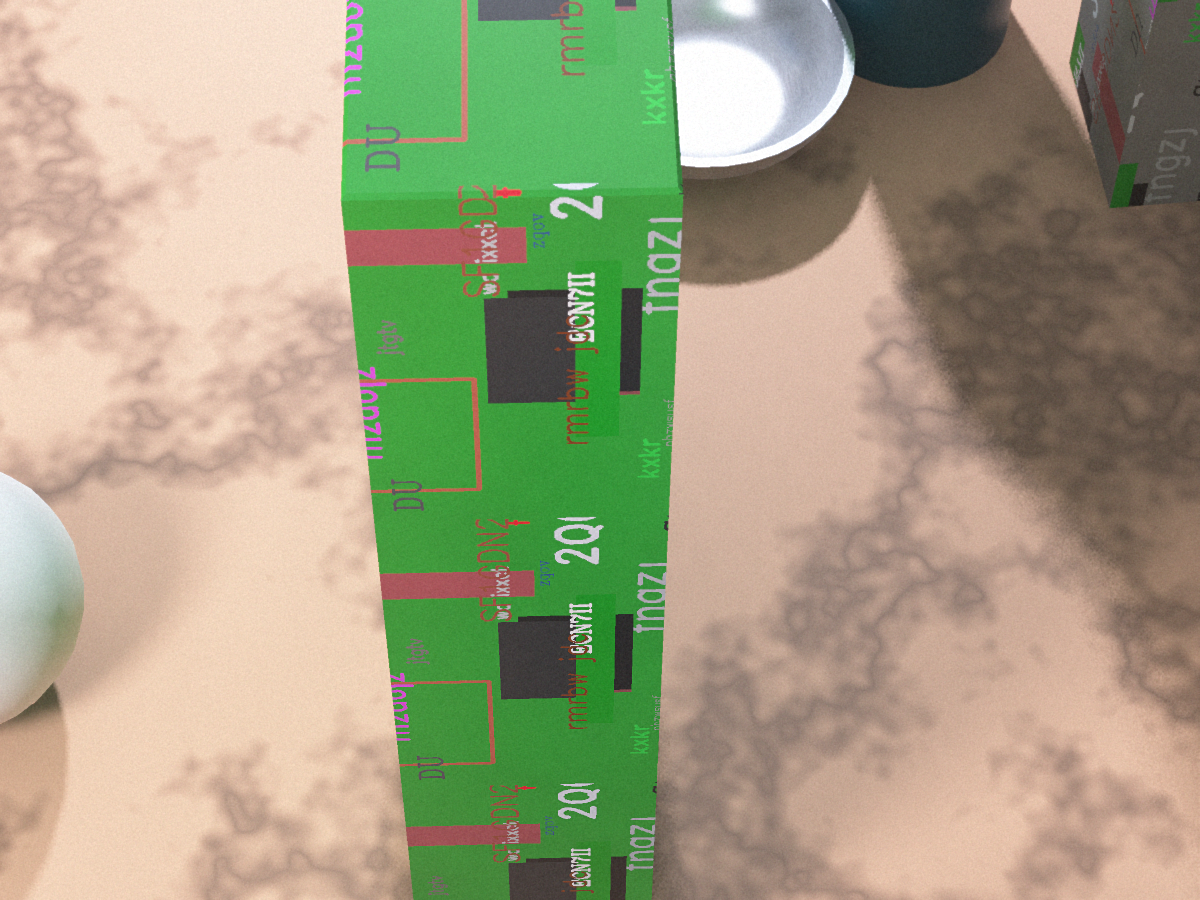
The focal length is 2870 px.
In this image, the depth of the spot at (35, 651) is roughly six hundred seventy-eight millimetres.
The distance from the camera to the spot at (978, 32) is eight hundred twenty-nine millimetres.
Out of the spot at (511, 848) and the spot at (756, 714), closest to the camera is the spot at (511, 848).
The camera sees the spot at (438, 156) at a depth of four hundred forty-one millimetres.
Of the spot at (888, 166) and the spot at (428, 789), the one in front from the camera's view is the spot at (428, 789).
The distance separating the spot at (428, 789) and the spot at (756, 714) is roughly one hundred forty-nine millimetres.
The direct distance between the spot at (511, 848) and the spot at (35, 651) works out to one hundred thirty-nine millimetres.
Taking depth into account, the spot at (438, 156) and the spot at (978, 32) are four hundred seventeen millimetres apart.
